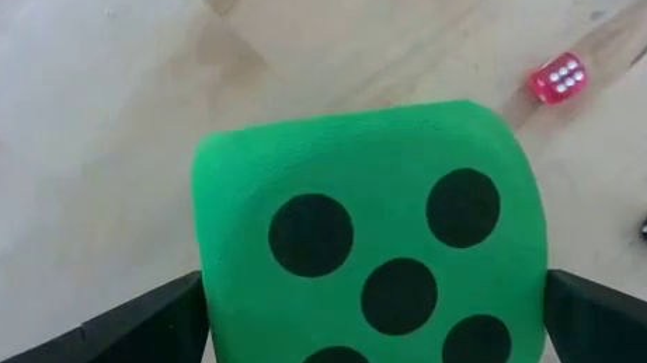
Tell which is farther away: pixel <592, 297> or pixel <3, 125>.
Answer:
pixel <3, 125>
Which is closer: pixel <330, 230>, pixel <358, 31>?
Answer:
pixel <330, 230>
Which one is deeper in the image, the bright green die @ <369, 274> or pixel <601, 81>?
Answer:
pixel <601, 81>
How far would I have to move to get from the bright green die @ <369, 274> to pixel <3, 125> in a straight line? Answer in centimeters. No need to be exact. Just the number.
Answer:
17
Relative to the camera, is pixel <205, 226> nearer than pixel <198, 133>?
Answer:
Yes
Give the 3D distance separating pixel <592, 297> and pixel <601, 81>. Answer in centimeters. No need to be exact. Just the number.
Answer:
11
